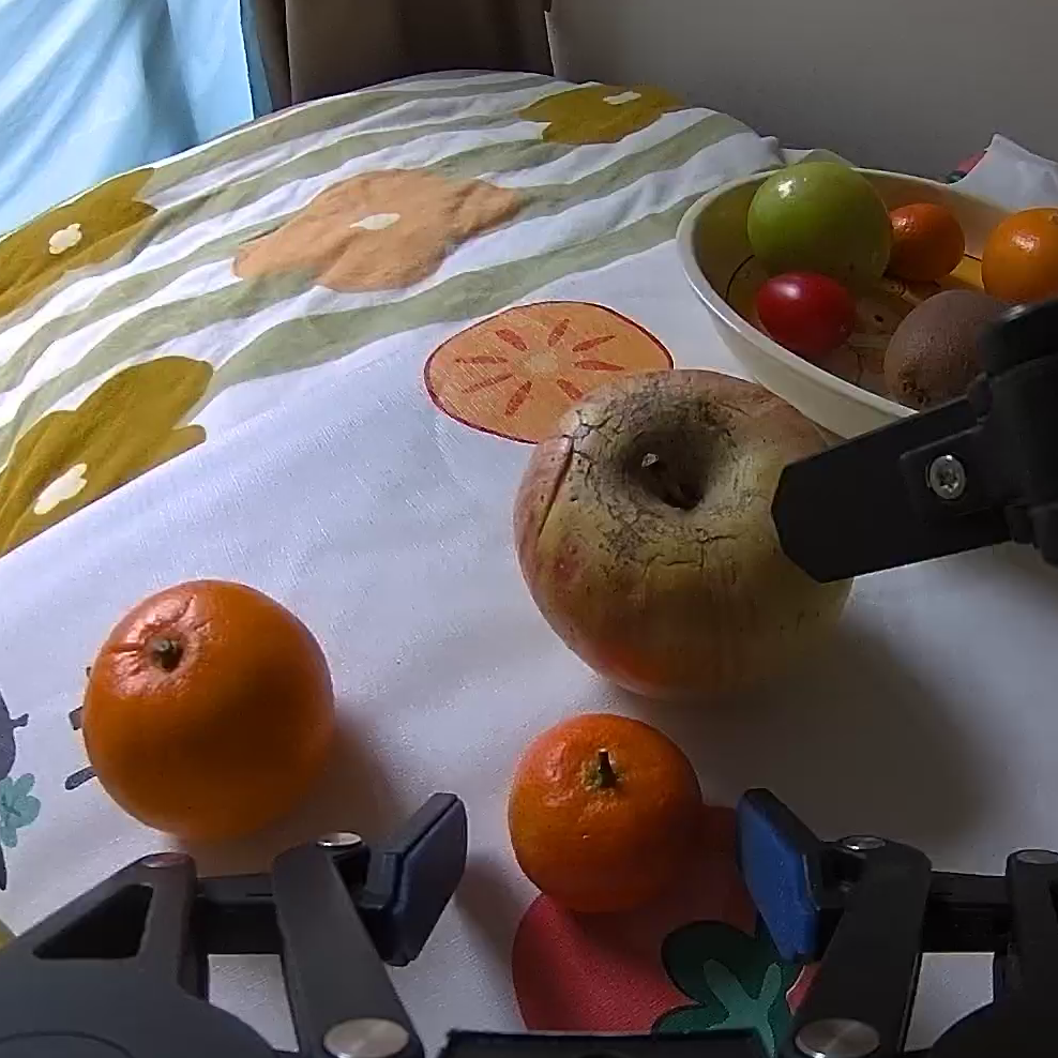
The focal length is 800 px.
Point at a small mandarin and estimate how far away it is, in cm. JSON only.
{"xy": [604, 830], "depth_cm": 13.4}
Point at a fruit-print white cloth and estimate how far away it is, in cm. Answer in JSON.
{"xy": [993, 655], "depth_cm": 19.4}
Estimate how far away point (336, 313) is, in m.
0.604
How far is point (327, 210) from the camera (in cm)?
73.3
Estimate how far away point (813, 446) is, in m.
0.154
